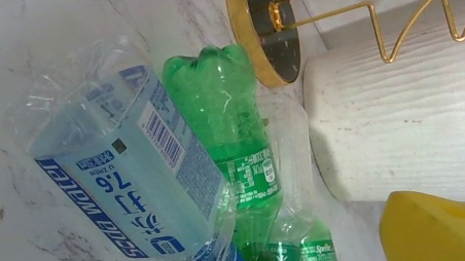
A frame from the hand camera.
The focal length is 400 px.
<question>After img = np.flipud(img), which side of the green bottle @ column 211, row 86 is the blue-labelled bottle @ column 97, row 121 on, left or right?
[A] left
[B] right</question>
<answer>[A]</answer>
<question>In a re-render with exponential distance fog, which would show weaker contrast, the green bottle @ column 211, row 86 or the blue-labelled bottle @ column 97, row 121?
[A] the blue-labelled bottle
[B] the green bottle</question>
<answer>[B]</answer>
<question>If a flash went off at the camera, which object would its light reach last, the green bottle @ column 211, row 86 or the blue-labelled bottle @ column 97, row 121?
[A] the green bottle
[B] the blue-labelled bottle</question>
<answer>[A]</answer>
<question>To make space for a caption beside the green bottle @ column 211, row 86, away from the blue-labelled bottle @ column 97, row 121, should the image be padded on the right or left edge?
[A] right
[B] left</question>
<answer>[A]</answer>
